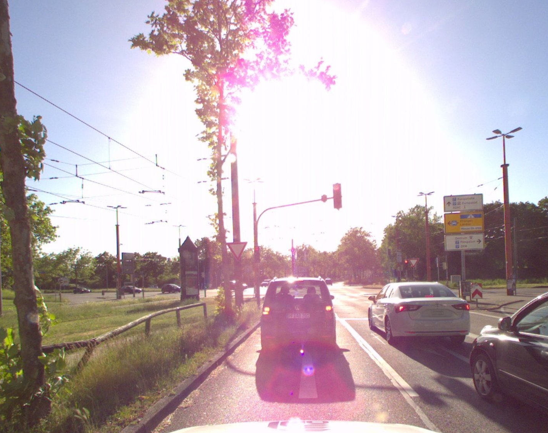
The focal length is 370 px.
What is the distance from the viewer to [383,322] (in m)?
9.18

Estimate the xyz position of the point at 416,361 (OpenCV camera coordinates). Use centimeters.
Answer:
(264, 263, 649)

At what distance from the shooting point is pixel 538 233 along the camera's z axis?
57.3 meters

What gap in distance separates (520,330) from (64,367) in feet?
15.9

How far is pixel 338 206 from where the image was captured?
1713 cm

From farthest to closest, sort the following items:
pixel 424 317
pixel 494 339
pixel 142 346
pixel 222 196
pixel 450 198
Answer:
pixel 450 198 > pixel 222 196 > pixel 424 317 > pixel 142 346 > pixel 494 339

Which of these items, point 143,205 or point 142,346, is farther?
point 143,205

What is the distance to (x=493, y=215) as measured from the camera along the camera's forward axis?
63079 mm

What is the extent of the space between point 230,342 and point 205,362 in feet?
6.40

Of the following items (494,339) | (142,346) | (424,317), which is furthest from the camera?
(424,317)

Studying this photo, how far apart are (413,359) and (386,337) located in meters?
2.04

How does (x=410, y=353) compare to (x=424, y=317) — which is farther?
(x=424, y=317)

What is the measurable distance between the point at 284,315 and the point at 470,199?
18358 millimetres

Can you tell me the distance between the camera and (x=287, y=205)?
1813 cm

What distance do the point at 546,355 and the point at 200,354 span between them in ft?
17.9

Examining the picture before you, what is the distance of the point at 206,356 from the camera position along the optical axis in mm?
6660

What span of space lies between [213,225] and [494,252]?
208ft

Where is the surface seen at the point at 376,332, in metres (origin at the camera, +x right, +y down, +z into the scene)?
(2.95, 3.27, 10.27)

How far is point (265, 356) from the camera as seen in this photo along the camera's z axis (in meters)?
7.49

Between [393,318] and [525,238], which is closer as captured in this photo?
[393,318]

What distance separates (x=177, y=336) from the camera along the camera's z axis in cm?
797

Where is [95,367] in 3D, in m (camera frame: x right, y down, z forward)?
(-2.26, 1.89, 4.63)

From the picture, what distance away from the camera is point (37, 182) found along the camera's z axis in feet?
13.5
